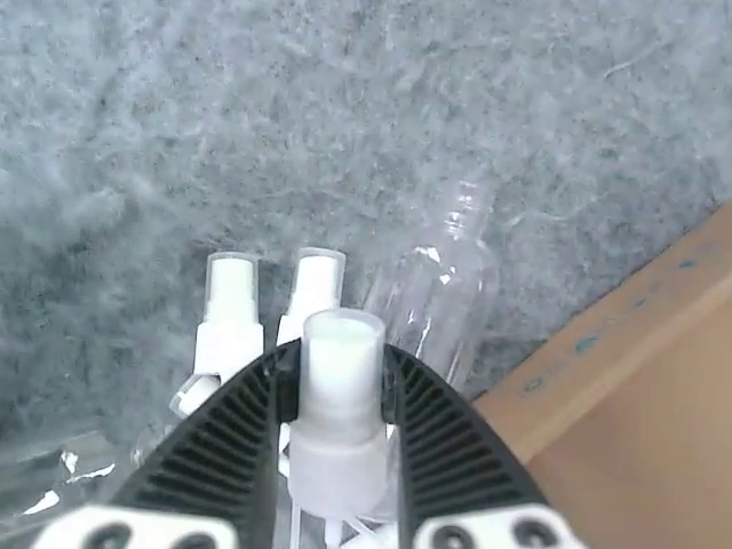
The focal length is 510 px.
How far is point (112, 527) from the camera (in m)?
0.07
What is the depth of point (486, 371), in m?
0.20
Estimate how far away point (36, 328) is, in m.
0.19
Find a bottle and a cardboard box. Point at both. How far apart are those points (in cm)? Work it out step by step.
Bottle: at (432, 296), depth ≈ 20.4 cm
Cardboard box: at (615, 414), depth ≈ 21.7 cm
Offset in the image plane ≈ 9.2 cm
Depth offset = 21.7 - 20.4 = 1.3 cm
Distance = √(offset in the image plane² + depth offset²) = √(9.2² + 1.3²) = 9.3 cm
